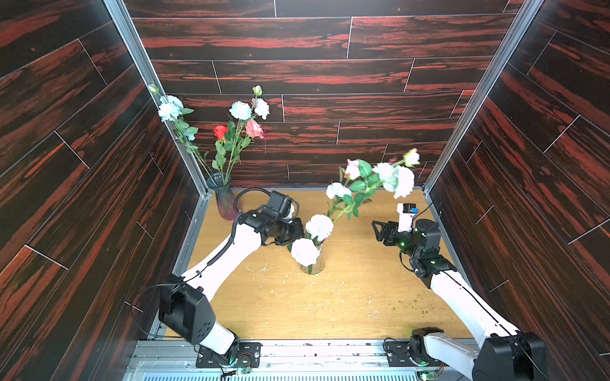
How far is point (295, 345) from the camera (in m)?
0.784
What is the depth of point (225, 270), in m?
0.484
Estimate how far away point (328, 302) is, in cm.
86.2
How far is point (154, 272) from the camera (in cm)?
85.4
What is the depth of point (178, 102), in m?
0.866
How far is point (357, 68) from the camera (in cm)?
79.1
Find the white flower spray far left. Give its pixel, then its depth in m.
(170, 108), 0.807 m
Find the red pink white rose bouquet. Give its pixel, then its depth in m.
(243, 126), 0.859 m
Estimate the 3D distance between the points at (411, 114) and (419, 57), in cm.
20.4
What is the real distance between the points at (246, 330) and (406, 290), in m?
0.606
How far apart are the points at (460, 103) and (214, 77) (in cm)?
93.1
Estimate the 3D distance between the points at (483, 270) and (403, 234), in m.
0.432
